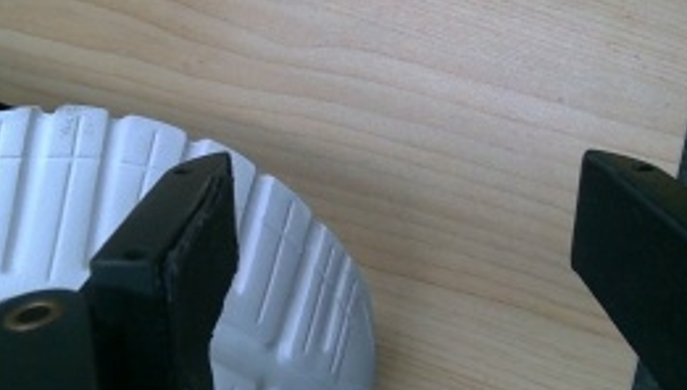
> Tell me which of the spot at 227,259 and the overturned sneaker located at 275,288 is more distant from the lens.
overturned sneaker located at 275,288
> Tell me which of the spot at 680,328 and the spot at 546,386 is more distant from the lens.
spot at 546,386
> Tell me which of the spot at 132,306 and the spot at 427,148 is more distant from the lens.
spot at 427,148
